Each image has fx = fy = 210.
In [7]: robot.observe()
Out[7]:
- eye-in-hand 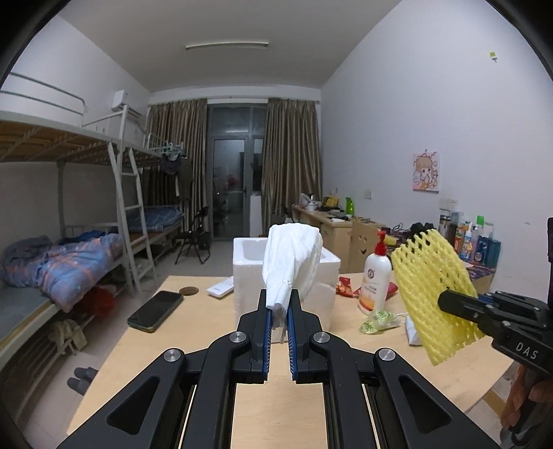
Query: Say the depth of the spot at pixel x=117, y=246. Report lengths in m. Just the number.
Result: 1.34
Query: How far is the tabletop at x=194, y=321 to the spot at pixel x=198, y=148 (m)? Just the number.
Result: 3.61
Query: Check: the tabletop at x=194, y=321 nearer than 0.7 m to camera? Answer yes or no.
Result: Yes.
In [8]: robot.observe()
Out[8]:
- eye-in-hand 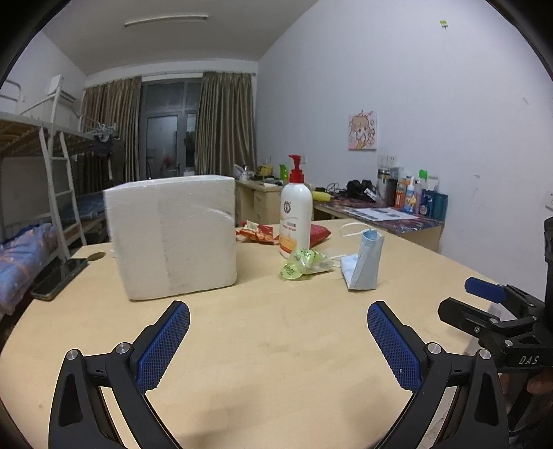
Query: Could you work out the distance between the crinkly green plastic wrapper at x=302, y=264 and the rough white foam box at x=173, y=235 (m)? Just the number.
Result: 0.19
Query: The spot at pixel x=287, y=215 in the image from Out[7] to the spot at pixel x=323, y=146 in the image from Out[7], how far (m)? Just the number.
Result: 1.49
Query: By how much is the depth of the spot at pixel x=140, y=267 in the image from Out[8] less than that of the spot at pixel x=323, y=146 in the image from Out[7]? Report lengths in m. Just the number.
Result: 3.25
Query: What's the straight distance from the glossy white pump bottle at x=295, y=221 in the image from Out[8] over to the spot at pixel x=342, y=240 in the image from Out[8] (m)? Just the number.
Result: 0.21
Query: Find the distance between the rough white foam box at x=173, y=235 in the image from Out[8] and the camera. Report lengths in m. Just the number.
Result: 0.25
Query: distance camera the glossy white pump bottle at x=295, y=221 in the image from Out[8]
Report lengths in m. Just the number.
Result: 0.37
